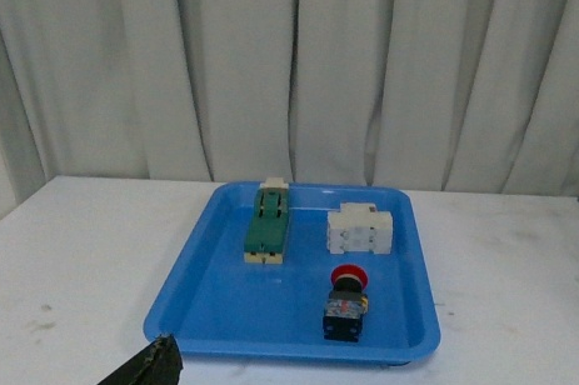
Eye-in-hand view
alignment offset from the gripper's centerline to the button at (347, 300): 0.4 in right / 8.6 in down
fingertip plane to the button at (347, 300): 11.9 in
